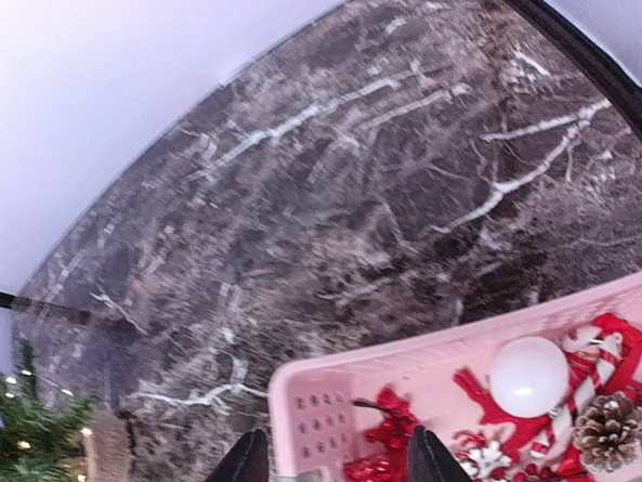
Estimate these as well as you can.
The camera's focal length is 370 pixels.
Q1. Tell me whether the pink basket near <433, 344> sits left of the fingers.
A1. No

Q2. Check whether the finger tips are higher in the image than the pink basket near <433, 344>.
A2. No

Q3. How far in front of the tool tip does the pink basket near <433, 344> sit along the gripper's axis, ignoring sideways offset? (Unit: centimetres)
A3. 7

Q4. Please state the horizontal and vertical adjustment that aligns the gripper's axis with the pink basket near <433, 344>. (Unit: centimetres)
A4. 5 to the right, then 2 down

